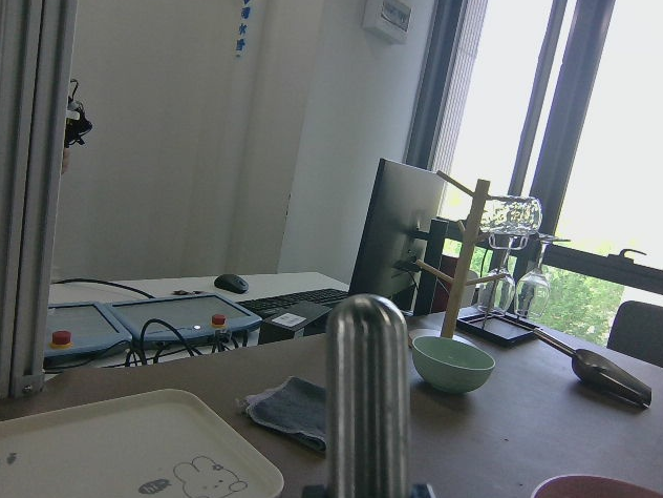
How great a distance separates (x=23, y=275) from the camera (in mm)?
515

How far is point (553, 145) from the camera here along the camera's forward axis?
266.9 centimetres

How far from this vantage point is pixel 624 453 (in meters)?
0.668

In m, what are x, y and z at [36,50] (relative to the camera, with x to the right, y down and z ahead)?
(-0.285, -0.191, 0.470)

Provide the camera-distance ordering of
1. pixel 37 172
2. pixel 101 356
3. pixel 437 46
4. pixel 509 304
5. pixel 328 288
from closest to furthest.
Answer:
1. pixel 37 172
2. pixel 101 356
3. pixel 509 304
4. pixel 328 288
5. pixel 437 46

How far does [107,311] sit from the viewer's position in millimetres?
1025

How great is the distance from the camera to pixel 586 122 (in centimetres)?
258.4

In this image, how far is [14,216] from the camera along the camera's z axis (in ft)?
1.616

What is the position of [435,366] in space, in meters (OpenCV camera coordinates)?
(0.158, 0.177, 0.738)

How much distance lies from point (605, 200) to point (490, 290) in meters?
1.789

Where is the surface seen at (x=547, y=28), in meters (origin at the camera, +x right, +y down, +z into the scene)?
(0.579, -0.591, 1.310)

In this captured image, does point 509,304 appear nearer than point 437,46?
Yes

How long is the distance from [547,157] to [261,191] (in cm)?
157.2

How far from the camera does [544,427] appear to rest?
0.707 meters

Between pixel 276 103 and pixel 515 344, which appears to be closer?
pixel 515 344

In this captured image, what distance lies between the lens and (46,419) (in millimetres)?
496

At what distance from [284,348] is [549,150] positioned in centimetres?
236.7

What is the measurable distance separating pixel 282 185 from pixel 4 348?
1.980 metres

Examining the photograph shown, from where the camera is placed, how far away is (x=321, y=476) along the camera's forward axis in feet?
1.637

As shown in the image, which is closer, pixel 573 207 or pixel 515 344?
pixel 515 344

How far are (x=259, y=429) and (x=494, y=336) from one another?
67.3 cm

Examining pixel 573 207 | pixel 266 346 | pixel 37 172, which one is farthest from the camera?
pixel 573 207

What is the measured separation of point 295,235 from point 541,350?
1.623 metres
